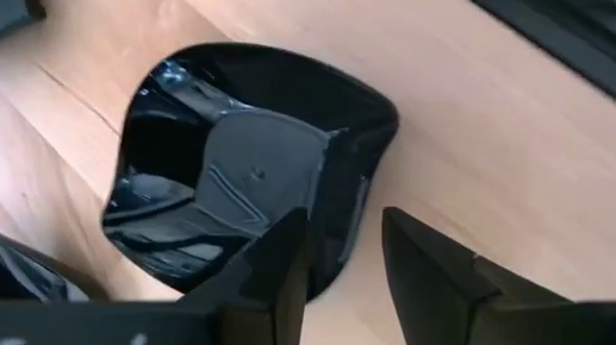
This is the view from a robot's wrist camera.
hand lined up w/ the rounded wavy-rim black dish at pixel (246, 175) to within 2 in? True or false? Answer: True
